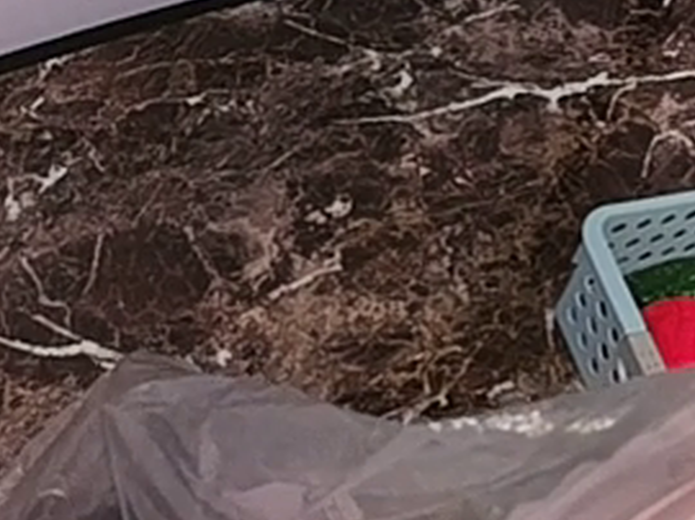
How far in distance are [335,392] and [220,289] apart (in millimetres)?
78

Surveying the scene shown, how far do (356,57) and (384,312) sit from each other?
0.592 ft

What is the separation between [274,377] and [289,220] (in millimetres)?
92

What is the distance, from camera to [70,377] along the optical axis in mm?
406

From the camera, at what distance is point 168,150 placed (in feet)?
1.59

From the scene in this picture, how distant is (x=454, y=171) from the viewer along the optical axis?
1.654ft

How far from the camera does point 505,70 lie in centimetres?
55.6

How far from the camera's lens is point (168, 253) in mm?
449

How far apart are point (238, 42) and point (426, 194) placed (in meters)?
0.16

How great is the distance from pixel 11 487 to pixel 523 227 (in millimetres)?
302

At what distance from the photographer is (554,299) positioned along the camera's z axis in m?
0.46

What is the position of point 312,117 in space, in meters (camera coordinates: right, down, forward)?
(-0.021, -0.083, 0.512)

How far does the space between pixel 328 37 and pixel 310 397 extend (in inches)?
9.66

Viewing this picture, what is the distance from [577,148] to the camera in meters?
0.53

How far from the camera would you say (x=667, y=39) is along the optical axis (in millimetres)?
602

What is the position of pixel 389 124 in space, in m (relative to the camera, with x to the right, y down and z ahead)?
(0.025, -0.079, 0.517)

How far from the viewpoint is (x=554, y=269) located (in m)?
0.47

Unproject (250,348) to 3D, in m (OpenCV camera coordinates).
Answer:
(-0.047, 0.043, 0.427)
